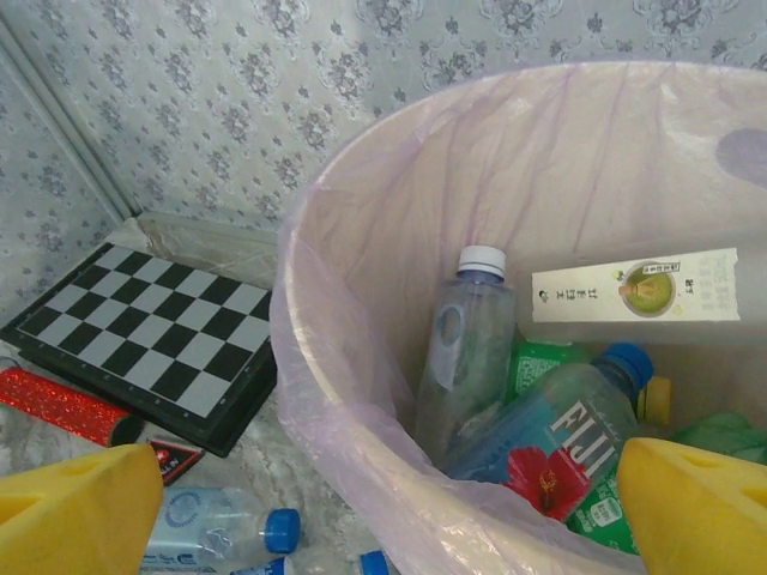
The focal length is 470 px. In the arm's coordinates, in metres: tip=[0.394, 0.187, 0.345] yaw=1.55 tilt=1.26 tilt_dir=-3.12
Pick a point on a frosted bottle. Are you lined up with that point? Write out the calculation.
Frosted bottle: at (693, 290)
Spot straight below the gripper: (409, 521)
Gap right in the picture ~ 0.137 m
Gap up in the picture ~ 0.117 m
Picture right, in the arm's axes = (cos(yaw), sin(yaw)) = (cos(1.55), sin(1.55)) = (0.021, 1.000)
Picture up, in the arm's axes = (-sin(yaw), cos(yaw)) = (-1.000, 0.021)
Move = gap right * picture right + gap up * picture up = 0.137 * (0.021, 1.000) + 0.117 * (-1.000, 0.021) = (-0.114, 0.139) m
Target = tip + move = (0.394, 0.187) + (-0.114, 0.139) = (0.280, 0.326) m
Length of the move = sqrt((-0.114)**2 + 0.139**2) = 0.180 m
Lined up (within 0.02 m)? 0.180 >= 0.02, so no
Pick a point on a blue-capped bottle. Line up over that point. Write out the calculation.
Blue-capped bottle: at (549, 446)
Spot straight below the gripper: (409, 521)
Gap right in the picture ~ 0.061 m
Gap up in the picture ~ 0.074 m
Picture right, in the arm's axes = (cos(yaw), sin(yaw)) = (cos(1.55), sin(1.55)) = (0.021, 1.000)
Picture up, in the arm's axes = (-sin(yaw), cos(yaw)) = (-1.000, 0.021)
Move = gap right * picture right + gap up * picture up = 0.061 * (0.021, 1.000) + 0.074 * (-1.000, 0.021) = (-0.073, 0.063) m
Target = tip + move = (0.394, 0.187) + (-0.073, 0.063) = (0.321, 0.250) m
Length of the move = sqrt((-0.073)**2 + 0.063**2) = 0.096 m
Lined up already (within 0.02 m)? 0.096 >= 0.02, so no
